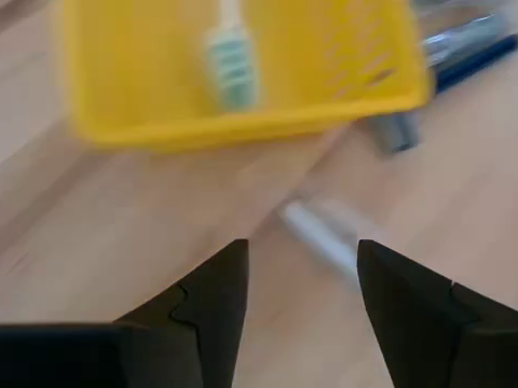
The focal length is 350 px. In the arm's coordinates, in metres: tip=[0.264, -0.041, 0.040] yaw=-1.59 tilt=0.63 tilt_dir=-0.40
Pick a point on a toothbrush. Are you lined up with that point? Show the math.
Toothbrush: pixel (231, 58)
Where the gripper would land if lowered straight down: (272, 263)
Gap right in the image ≈ -0.023 m
Gap up in the image ≈ 0.076 m
Image right, in the arm's axes = (cos(yaw), sin(yaw)) = (cos(-1.59), sin(-1.59)) = (-0.019, -1.000)
Image up, in the arm's axes = (-sin(yaw), cos(yaw)) = (1.000, -0.019)
Move = gap right · image right + gap up · image up = -0.023 · (-0.019, -1.000) + 0.076 · (1.000, -0.019) = (0.076, 0.022) m
Goal = tip + move = (0.264, -0.041) + (0.076, 0.022) = (0.340, -0.019) m
Length of the move = √(0.076² + 0.022²) = 0.079 m
Lined up (within 0.02 m)? 0.079 ≥ 0.02, so no
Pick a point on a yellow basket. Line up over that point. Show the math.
Yellow basket: pixel (339, 57)
Where the gripper would land if lowered straight down: (272, 263)
Gap right in the image ≈ 0.024 m
Gap up in the image ≈ 0.087 m
Image right, in the arm's axes = (cos(yaw), sin(yaw)) = (cos(-1.59), sin(-1.59)) = (-0.019, -1.000)
Image up, in the arm's axes = (-sin(yaw), cos(yaw)) = (1.000, -0.019)
Move = gap right · image right + gap up · image up = 0.024 · (-0.019, -1.000) + 0.087 · (1.000, -0.019) = (0.087, -0.026) m
Goal = tip + move = (0.264, -0.041) + (0.087, -0.026) = (0.351, -0.067) m
Length of the move = √(0.087² + (-0.026)²) = 0.091 m
Lined up already (within 0.02 m)? 0.091 ≥ 0.02, so no
